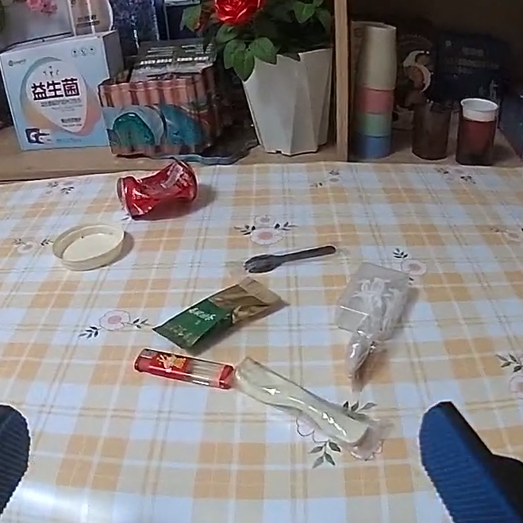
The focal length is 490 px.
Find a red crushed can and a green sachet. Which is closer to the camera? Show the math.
Red crushed can: pixel (170, 186), depth ≈ 64.1 cm
Green sachet: pixel (245, 301), depth ≈ 47.4 cm
Compare the depths: 47.4 < 64.1
Closer to the camera: green sachet
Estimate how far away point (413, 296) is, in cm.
47.0
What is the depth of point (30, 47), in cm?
89.0
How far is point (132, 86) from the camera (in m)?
0.814
